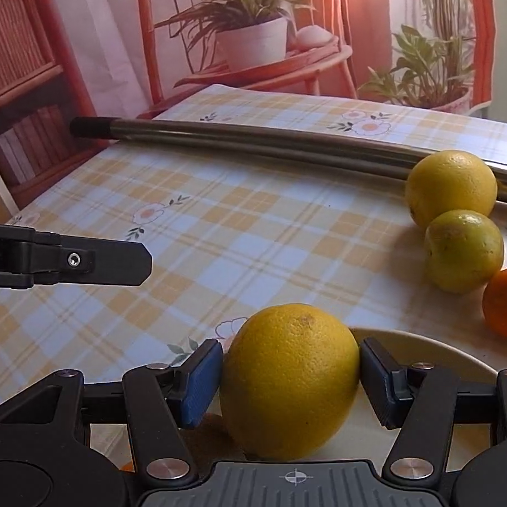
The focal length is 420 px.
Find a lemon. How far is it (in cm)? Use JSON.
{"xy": [289, 379], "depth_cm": 12.0}
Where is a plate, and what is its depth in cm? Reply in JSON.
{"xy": [364, 439], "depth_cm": 16.9}
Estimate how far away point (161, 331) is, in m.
0.24
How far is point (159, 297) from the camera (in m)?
0.27
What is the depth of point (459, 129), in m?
0.38
